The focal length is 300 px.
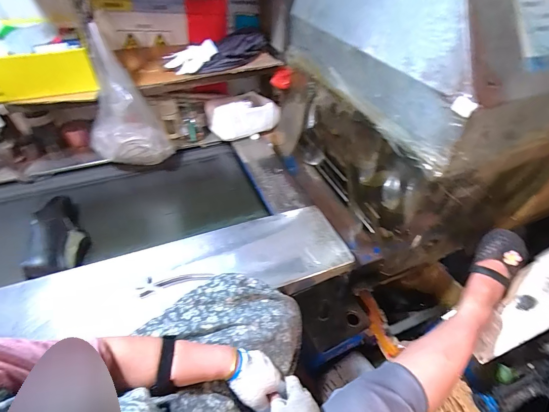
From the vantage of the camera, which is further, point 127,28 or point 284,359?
point 127,28

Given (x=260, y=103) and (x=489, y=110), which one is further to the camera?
(x=260, y=103)

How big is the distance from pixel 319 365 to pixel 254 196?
721mm

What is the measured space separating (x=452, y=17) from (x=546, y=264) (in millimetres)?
630

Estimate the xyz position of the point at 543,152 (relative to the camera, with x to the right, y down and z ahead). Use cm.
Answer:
(63.3, -12.7, 70.0)

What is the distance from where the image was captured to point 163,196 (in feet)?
3.232

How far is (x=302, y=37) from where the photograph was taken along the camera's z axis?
3.015ft

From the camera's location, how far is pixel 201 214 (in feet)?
2.996

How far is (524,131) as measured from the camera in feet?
2.012

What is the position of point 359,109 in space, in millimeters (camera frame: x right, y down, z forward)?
(228, -260, 802)

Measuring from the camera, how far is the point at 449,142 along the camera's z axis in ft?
1.895

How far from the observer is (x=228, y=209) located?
917 mm

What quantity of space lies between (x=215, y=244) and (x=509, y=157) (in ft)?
2.348

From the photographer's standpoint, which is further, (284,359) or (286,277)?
(286,277)

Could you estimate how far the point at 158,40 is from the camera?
3.426ft

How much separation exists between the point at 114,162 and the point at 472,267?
44.71 inches

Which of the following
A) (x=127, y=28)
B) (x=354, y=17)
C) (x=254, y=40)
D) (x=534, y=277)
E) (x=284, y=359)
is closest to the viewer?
(x=284, y=359)

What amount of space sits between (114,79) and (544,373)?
1353 mm

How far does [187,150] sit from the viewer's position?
1.154 metres

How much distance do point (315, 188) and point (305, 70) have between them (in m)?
0.423

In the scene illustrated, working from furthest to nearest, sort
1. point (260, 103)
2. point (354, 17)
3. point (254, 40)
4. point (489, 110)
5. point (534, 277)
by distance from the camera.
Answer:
point (260, 103), point (254, 40), point (354, 17), point (534, 277), point (489, 110)

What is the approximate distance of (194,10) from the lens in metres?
1.030

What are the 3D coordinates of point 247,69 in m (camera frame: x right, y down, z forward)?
(-0.091, -0.464, 1.012)
